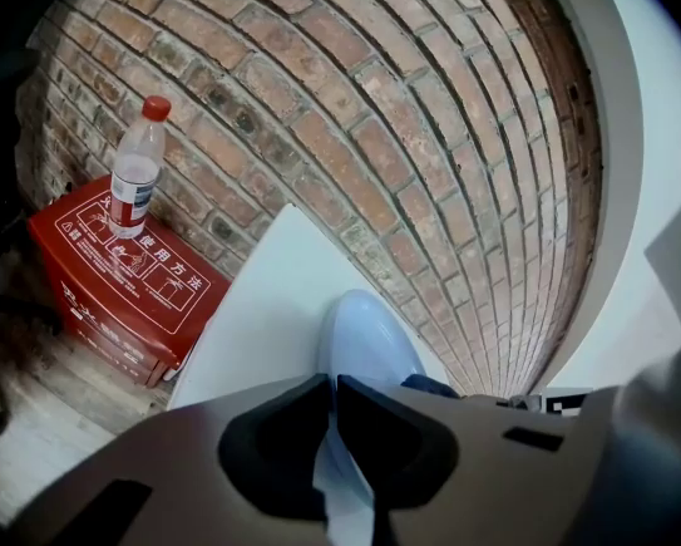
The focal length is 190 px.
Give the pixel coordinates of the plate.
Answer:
(363, 325)

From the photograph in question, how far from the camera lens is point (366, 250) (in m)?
0.36

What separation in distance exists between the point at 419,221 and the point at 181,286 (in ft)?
1.43

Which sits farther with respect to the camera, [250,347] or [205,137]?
[205,137]

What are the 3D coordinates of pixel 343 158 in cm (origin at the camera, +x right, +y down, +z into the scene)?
(0.5, -17.3, 26.5)

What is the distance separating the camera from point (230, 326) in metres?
0.10

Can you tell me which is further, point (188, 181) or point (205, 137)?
point (188, 181)

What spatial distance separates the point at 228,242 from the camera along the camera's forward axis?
0.33m

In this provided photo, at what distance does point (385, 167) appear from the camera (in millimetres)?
275

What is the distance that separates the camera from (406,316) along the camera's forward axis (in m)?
0.48

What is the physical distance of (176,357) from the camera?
0.21 m

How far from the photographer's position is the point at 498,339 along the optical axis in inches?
24.29

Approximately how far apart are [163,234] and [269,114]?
279mm

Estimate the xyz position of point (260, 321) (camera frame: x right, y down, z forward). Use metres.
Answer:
(-0.059, 0.036, 0.130)

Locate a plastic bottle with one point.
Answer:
(133, 171)

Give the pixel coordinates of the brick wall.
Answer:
[344,106]

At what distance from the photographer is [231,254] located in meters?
0.34

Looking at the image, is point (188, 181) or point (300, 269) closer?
point (300, 269)

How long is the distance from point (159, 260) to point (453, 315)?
69.5 centimetres

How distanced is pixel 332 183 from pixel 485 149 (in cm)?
27.0
